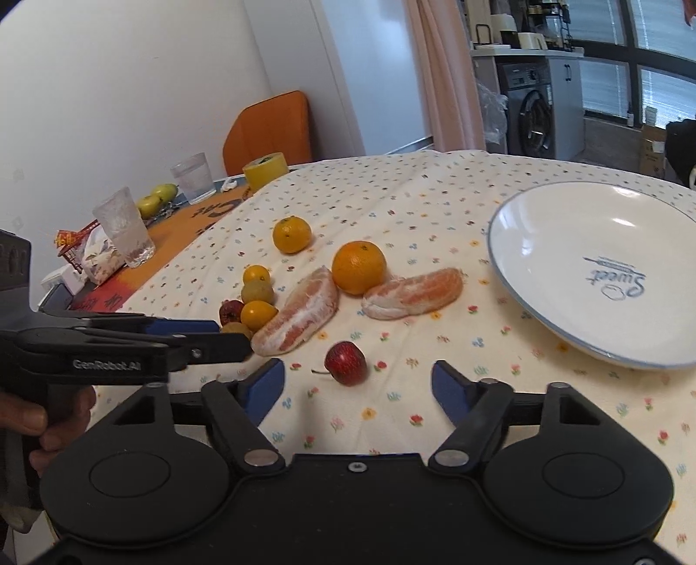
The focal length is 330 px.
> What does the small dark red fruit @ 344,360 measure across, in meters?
~0.028 meters
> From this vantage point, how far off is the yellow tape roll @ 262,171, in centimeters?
~53.3 centimeters
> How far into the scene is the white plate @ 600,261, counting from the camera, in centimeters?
~20.2 centimeters
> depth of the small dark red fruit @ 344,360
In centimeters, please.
~18.0 centimeters
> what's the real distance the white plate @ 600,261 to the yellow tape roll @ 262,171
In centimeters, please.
~52.2 centimeters
